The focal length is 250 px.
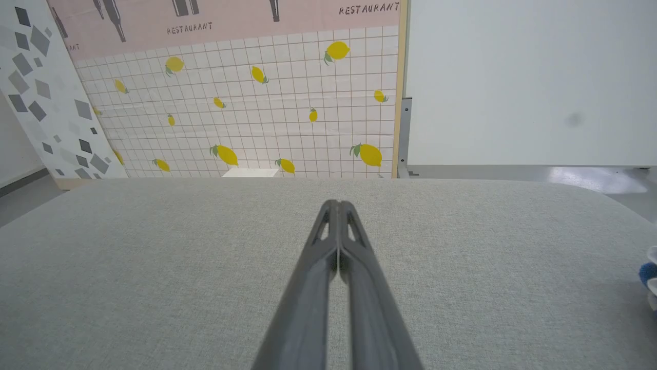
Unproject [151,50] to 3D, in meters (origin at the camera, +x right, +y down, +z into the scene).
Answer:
(-0.632, -0.479, 0.884)

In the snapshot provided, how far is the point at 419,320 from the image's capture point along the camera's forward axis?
21.2 cm

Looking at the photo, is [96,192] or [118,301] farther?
[96,192]

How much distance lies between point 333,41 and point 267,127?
1.242 feet

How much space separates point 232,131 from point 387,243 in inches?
34.28

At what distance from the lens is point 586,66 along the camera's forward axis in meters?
0.820

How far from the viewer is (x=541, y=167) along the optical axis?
3.331ft

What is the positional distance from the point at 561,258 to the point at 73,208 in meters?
0.730

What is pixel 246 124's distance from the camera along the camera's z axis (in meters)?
0.967

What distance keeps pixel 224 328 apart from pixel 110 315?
0.124 meters

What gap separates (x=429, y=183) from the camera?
16.77 inches

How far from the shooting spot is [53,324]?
0.235m

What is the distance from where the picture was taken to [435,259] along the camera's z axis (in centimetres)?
26.7

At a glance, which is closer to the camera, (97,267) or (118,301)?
(118,301)

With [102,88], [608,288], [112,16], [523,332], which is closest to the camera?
[523,332]

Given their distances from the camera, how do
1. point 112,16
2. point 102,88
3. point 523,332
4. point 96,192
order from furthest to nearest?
point 102,88 → point 112,16 → point 96,192 → point 523,332

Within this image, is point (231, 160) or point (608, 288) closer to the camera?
point (608, 288)

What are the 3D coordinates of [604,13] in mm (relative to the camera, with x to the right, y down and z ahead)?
(873, -540, 742)

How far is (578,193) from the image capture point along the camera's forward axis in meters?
0.381

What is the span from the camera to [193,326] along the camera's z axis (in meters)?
0.224

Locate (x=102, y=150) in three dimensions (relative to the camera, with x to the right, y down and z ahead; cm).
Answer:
(-104.8, -15.7, 114.6)

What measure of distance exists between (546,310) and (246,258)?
0.956ft

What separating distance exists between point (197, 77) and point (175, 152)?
36.2cm
